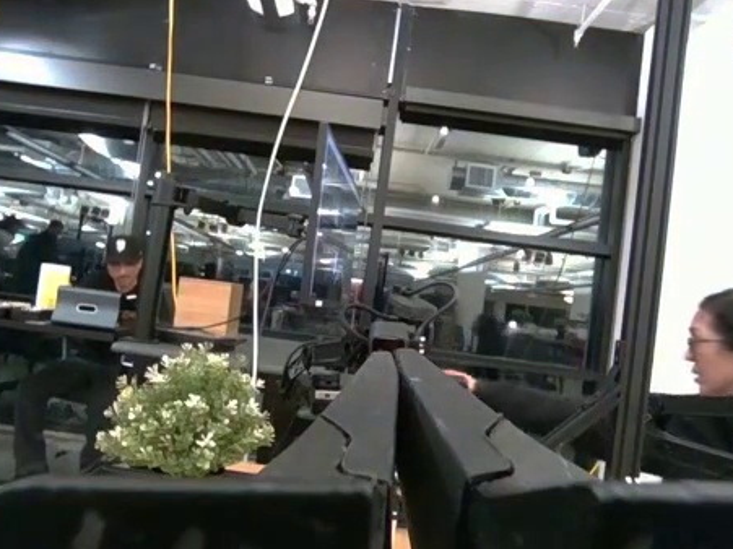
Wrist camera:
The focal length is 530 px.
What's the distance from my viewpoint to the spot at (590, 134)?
About 292.9 centimeters from the camera.
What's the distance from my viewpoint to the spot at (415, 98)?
About 281.8 centimeters from the camera.
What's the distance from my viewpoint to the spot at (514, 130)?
About 294.5 centimeters from the camera.
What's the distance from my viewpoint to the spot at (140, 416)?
About 55.1 centimeters from the camera.
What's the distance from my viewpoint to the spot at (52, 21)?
About 270.6 centimeters from the camera.
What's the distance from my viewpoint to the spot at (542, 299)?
About 299.1 centimeters from the camera.
